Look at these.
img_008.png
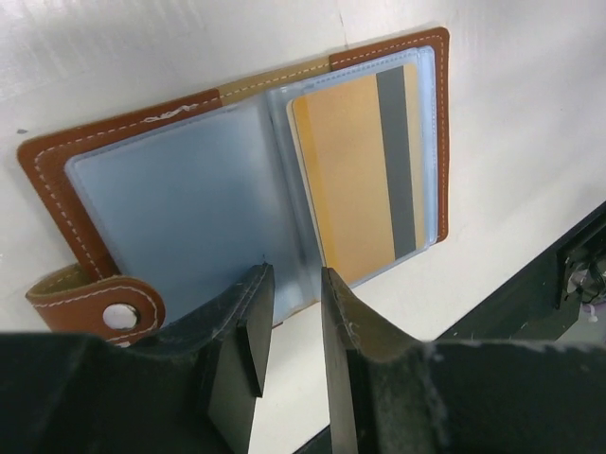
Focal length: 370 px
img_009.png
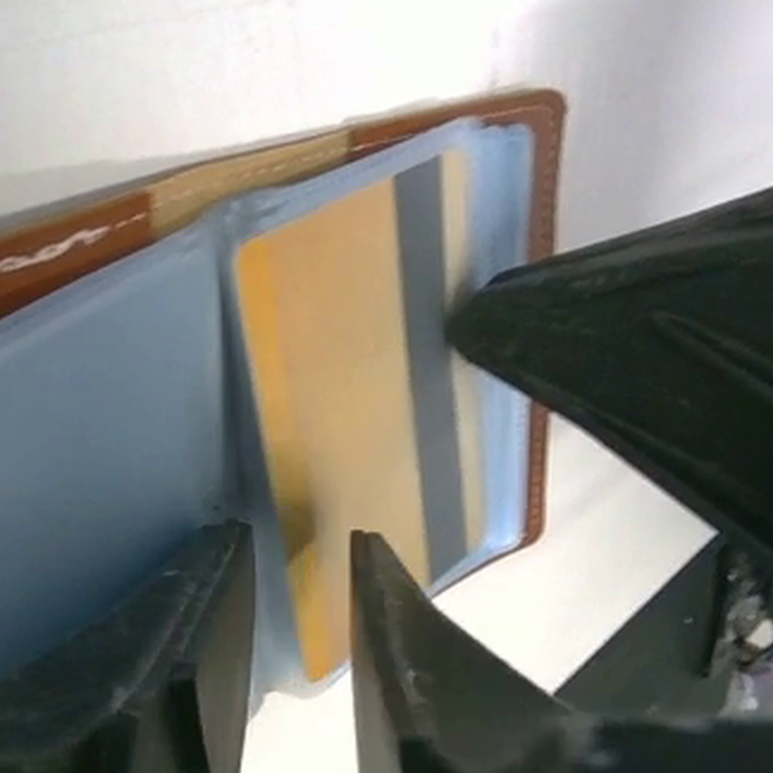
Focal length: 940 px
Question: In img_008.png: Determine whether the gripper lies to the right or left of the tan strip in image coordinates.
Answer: Left

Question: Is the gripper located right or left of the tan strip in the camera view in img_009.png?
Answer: Right

